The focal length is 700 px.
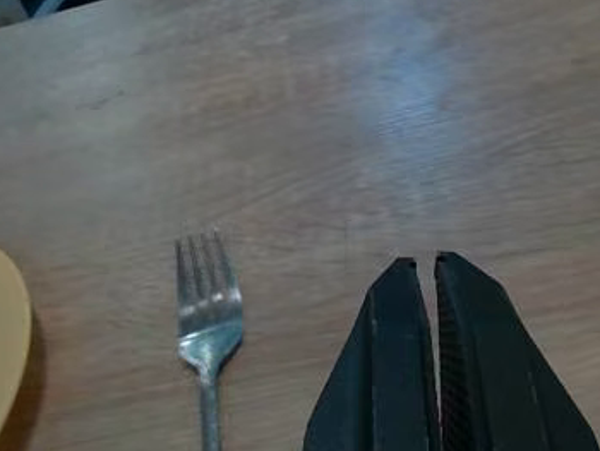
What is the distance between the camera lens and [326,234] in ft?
0.769

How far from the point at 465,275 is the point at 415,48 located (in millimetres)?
238

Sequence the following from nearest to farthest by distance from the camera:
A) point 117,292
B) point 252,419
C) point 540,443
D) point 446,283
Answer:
point 540,443
point 446,283
point 252,419
point 117,292

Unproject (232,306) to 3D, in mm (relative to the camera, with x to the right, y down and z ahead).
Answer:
(-21, 25, 220)

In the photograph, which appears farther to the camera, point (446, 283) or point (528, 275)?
point (528, 275)

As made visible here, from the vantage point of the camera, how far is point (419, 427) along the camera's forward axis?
7.0 centimetres

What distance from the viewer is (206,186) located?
0.279m

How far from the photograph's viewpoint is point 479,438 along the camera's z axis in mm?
71

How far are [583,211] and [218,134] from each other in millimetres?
162

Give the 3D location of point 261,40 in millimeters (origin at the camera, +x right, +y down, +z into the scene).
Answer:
(-20, -99, 371)

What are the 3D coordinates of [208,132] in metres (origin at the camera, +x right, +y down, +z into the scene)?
(-0.041, -0.041, 0.313)

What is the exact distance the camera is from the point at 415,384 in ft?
0.245

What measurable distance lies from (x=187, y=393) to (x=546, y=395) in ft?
0.453

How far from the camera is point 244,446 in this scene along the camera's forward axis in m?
0.179

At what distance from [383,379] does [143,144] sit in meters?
0.264

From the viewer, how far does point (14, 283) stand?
0.246m

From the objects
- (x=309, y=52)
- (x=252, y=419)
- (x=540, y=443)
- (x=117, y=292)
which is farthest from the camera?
(x=309, y=52)

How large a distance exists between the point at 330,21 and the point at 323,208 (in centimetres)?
15.8

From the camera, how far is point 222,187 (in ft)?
0.904

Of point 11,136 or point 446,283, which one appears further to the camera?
point 11,136

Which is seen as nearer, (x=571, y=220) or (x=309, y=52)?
(x=571, y=220)

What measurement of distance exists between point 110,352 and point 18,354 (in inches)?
1.08

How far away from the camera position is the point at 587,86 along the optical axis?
258mm
